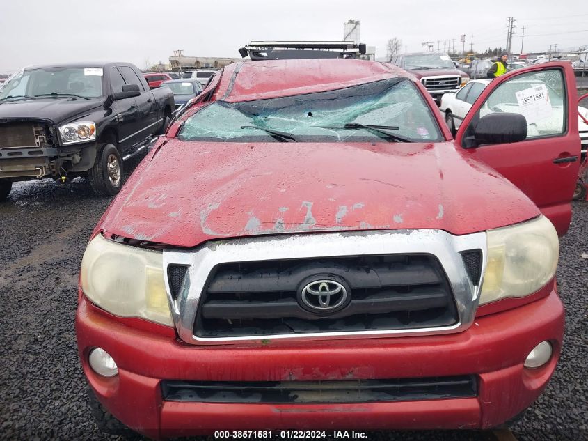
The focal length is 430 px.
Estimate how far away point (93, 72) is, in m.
6.641
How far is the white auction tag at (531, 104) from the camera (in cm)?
330.7
